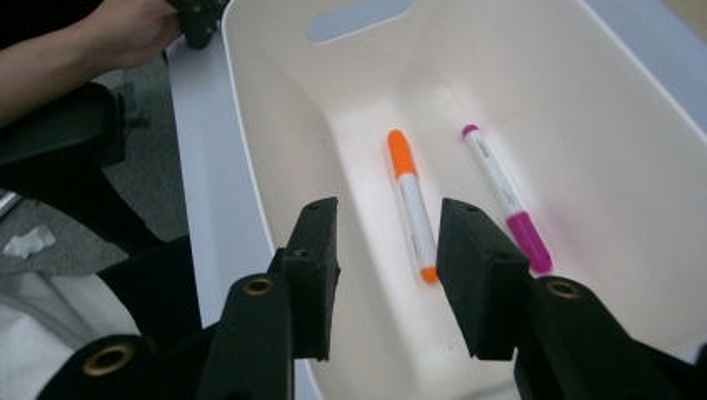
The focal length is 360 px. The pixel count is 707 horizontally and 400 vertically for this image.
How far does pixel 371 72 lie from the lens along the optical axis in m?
0.315

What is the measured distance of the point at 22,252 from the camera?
113.8 cm

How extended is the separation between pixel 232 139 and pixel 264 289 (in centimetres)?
32.1

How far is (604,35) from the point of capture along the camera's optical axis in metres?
0.176

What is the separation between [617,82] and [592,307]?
0.540ft

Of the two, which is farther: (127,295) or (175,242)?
(175,242)

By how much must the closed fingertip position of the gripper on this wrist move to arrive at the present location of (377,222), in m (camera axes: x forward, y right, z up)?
(0.191, 0.011, -0.012)

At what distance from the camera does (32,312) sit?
327mm

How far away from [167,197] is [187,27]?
35.61 inches

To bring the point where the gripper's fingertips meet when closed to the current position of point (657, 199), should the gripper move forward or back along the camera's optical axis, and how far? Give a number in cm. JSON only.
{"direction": "forward", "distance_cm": 6.3}

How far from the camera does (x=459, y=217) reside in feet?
0.298

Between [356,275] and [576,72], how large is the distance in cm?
19.3

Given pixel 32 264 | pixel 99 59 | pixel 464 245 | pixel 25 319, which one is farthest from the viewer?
pixel 32 264

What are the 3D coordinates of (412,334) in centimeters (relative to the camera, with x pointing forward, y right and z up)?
(26.6, 4.4, -9.9)

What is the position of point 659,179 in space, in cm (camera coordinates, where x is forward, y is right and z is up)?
(17.1, 14.6, 1.0)

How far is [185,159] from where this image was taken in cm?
36.0

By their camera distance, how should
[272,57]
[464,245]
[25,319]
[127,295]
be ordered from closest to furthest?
[464,245]
[272,57]
[25,319]
[127,295]

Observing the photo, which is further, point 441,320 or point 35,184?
point 35,184

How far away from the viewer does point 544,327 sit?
0.060 metres

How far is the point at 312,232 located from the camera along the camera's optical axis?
85mm

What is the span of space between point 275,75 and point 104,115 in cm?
21.8

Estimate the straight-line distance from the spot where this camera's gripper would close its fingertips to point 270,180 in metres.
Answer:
0.099

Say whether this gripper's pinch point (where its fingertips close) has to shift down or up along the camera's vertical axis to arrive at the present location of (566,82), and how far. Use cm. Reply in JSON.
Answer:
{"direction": "up", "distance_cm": 7.7}

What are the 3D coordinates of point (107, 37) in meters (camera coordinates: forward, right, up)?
(0.342, -0.234, 0.155)

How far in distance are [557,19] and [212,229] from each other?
301 mm

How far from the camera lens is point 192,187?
0.347 m
